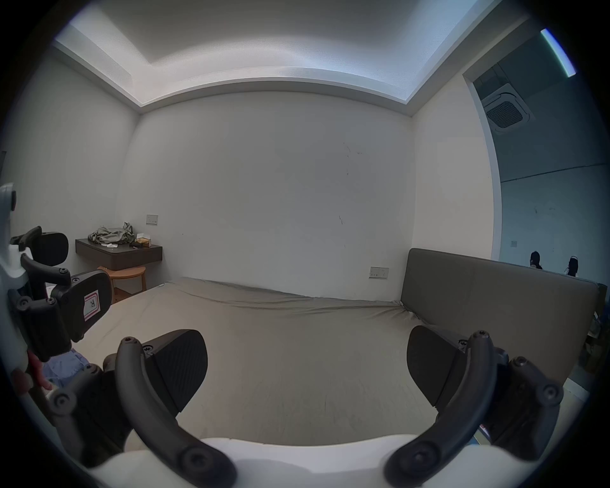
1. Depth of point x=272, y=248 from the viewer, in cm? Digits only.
142.2
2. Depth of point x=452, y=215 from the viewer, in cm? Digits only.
95.2
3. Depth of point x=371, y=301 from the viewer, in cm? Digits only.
145.5
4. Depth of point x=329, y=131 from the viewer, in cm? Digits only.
137.2
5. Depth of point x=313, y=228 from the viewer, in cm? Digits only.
142.0
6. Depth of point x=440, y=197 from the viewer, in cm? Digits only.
108.1
